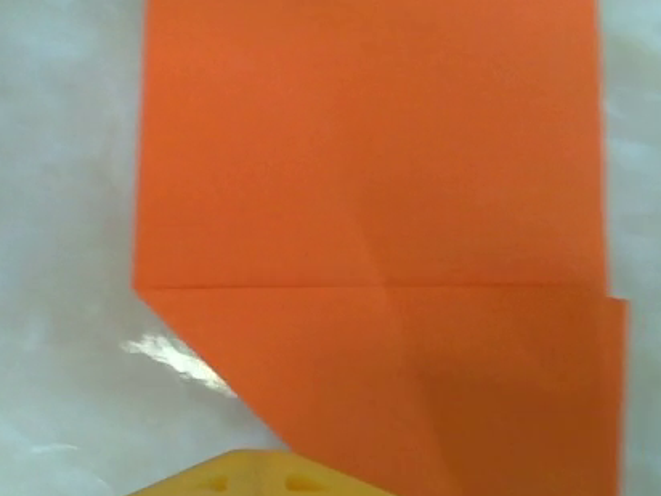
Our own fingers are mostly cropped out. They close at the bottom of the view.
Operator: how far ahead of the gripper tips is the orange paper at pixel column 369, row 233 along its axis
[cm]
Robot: Close to 6.3 cm.
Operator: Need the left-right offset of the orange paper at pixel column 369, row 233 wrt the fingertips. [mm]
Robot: That's 26 mm to the right.
